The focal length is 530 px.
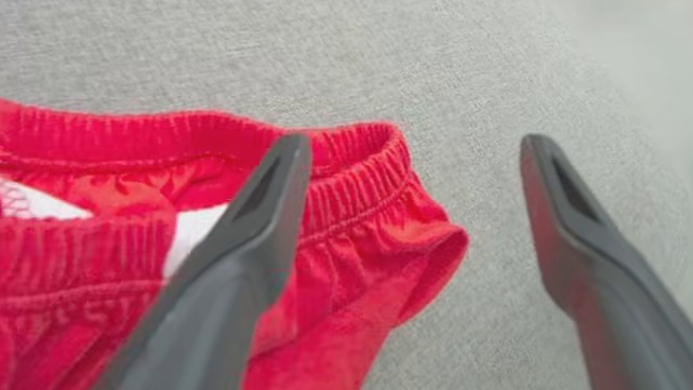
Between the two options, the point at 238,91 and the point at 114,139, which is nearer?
the point at 114,139

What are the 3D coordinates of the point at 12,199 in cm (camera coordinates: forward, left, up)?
(12.1, 7.2, -0.1)

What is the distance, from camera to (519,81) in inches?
12.21

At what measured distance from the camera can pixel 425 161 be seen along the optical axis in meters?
0.239

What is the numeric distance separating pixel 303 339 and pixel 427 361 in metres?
0.070

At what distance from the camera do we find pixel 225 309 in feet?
0.236

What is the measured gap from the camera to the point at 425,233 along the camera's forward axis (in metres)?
0.168

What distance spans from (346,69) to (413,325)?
0.379ft

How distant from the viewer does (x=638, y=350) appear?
62 millimetres

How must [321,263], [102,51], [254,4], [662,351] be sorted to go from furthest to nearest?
[254,4], [102,51], [321,263], [662,351]

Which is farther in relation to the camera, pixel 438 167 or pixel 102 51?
pixel 438 167

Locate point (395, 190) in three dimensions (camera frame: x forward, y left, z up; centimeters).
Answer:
(16.3, -1.5, 0.2)

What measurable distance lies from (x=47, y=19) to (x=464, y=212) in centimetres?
17.9

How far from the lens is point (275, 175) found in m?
0.092

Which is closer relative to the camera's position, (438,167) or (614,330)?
(614,330)

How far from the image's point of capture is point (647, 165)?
0.331 m

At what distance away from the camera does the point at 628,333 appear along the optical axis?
0.064m

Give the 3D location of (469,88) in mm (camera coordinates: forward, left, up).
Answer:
(281, -68, 59)

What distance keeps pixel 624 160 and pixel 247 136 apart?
0.259 metres

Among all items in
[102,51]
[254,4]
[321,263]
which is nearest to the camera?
[321,263]

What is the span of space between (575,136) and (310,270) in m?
0.230

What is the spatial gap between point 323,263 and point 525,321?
12.9 cm

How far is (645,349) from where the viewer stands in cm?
6.2
